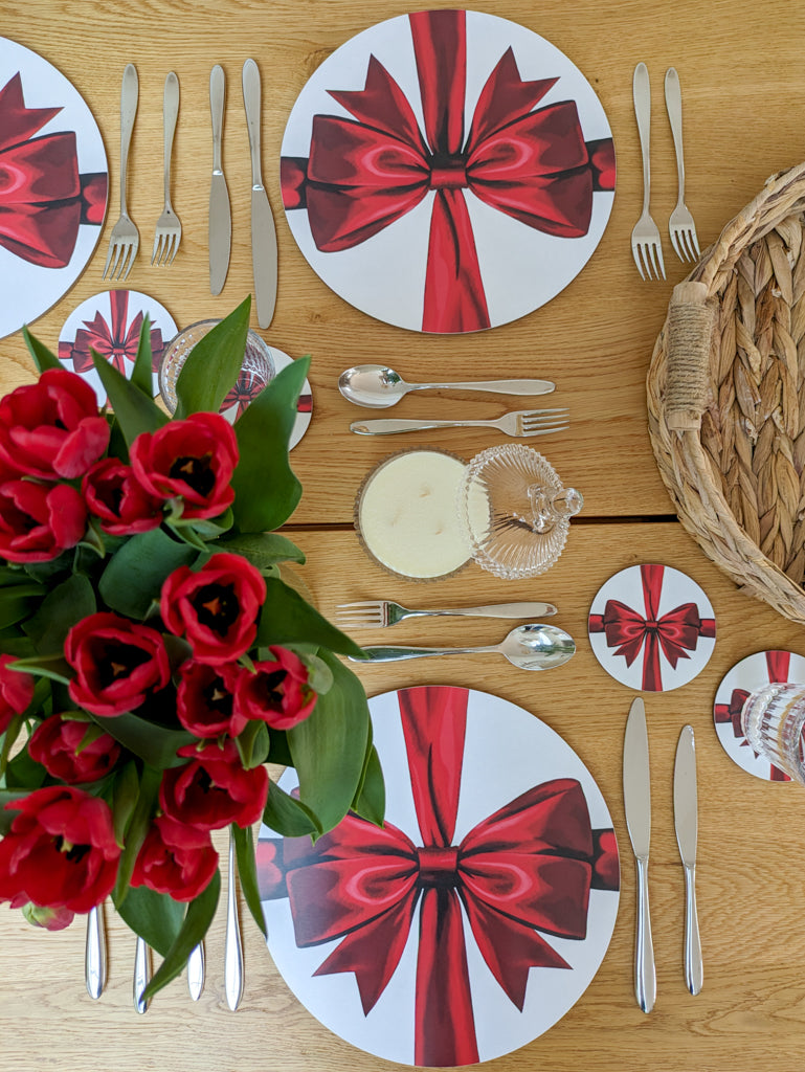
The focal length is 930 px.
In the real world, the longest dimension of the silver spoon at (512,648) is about 17.7 cm.
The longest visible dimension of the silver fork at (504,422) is 17.4 cm.
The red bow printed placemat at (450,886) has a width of 29.0 cm.
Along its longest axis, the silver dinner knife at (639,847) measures 24.2 cm.
